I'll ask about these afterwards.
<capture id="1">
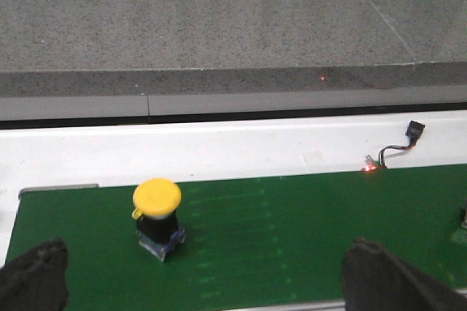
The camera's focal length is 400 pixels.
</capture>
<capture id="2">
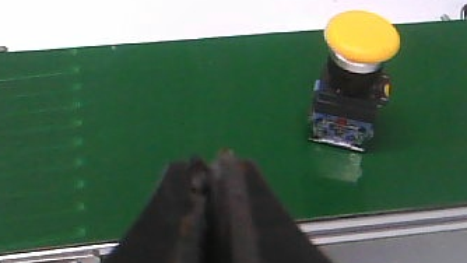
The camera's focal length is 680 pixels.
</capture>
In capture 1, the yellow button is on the left.
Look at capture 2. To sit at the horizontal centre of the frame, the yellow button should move left.
